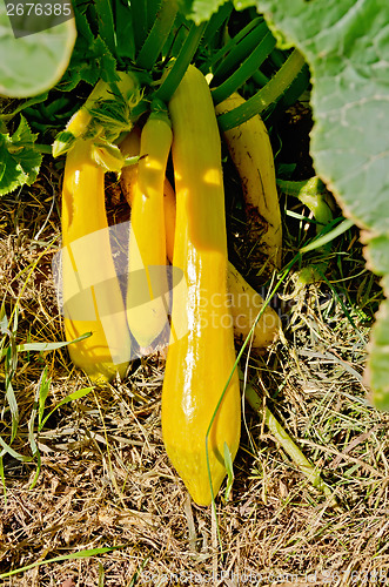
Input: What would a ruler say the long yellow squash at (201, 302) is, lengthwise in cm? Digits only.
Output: 31.1
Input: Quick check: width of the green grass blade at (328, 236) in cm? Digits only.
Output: 0.6
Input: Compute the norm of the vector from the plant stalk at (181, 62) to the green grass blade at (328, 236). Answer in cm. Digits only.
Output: 15.8
